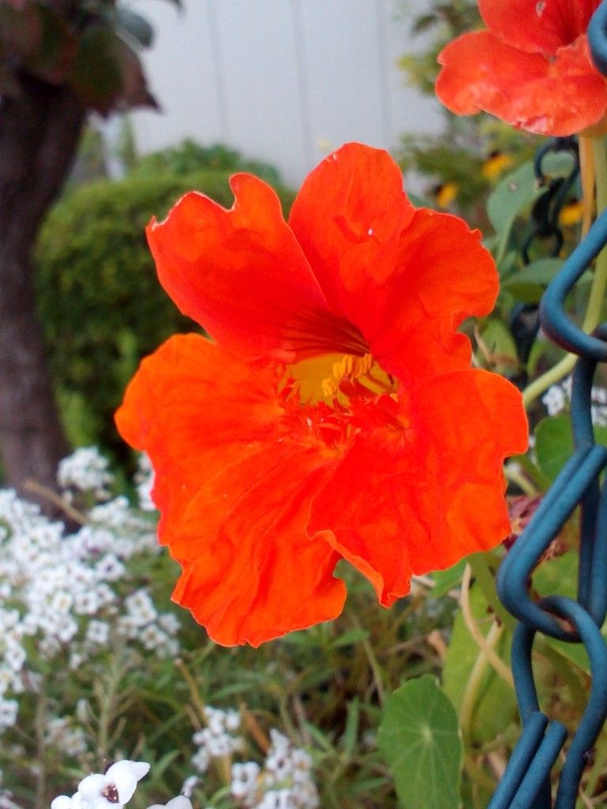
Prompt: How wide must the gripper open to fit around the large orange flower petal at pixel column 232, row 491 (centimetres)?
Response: 2 centimetres.

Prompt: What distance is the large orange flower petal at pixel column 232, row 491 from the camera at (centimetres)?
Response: 16 centimetres.

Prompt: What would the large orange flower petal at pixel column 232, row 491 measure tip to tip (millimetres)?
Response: 38 millimetres.

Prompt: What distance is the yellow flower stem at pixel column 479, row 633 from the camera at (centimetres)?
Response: 18 centimetres.

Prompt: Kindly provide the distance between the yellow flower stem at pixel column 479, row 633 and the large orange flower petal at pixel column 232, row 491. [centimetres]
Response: 4 centimetres.

